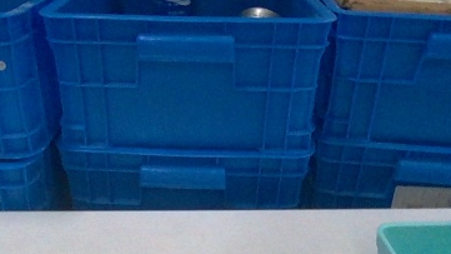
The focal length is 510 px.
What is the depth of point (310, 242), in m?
0.538
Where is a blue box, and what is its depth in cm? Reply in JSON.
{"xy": [220, 80], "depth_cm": 56.0}
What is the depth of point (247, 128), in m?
0.592
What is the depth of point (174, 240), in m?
0.539
